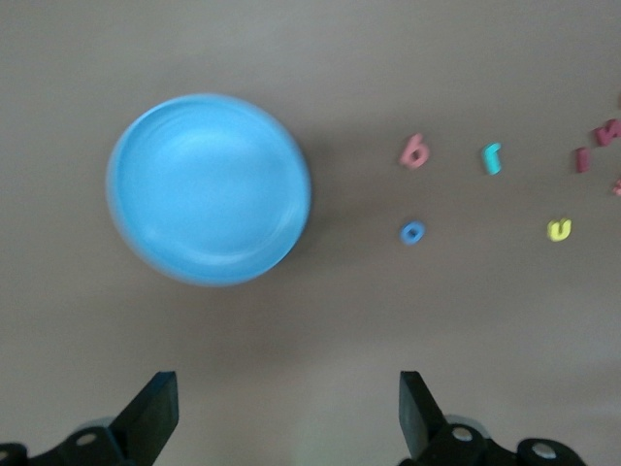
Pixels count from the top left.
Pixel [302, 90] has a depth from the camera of 15 inches.
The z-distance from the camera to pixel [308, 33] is 14 inches.
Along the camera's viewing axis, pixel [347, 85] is 15 inches out.
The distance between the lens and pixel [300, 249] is 17 inches.
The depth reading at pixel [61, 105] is 14 inches.
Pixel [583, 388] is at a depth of 22 inches.
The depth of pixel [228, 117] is 14 inches.
